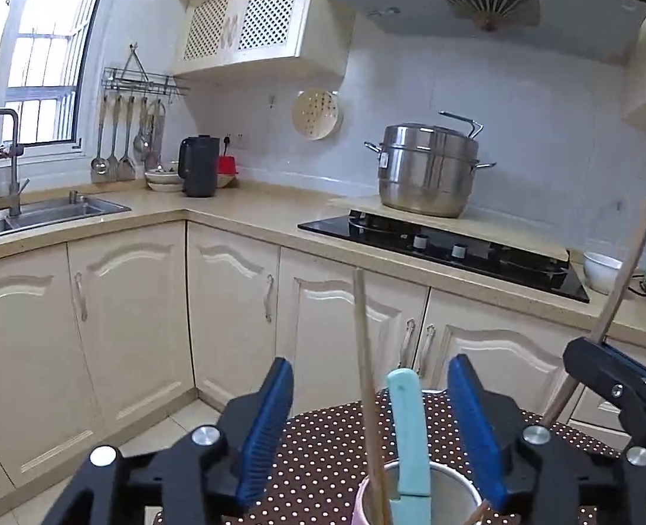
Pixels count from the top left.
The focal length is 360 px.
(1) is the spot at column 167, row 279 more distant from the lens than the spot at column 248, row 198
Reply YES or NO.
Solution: NO
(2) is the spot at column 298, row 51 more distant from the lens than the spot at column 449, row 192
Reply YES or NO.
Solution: YES
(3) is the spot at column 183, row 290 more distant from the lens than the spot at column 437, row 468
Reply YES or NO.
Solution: YES
